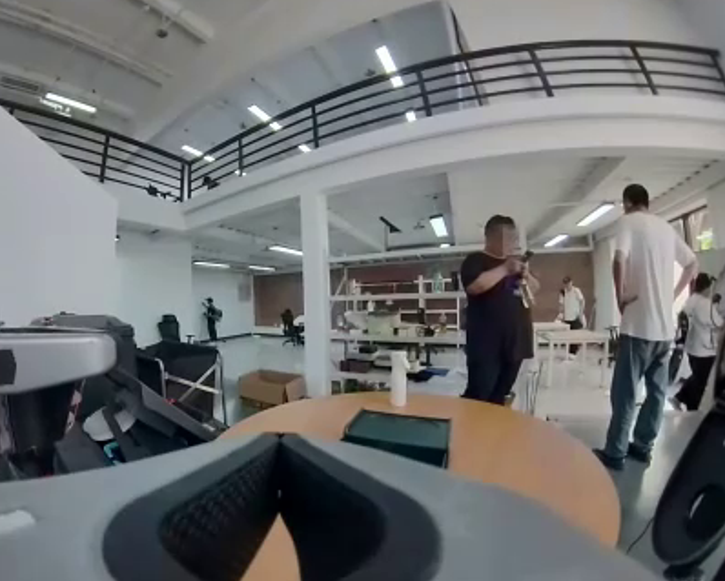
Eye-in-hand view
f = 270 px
Prompt: Estimate depth: pixel [317, 359].
(A) 42 cm
(B) 80 cm
(C) 152 cm
(D) 288 cm
Response: D

Prompt: Tell me the distance between the camera and pixel [88, 193].
(A) 87 cm
(B) 130 cm
Response: B

Prompt: Check: pixel [268, 379] nearer than 550 cm to camera?
(A) No
(B) Yes
Response: B

Prompt: Give the depth of pixel [137, 128] relative to the camera.
(A) 411 cm
(B) 256 cm
Response: A

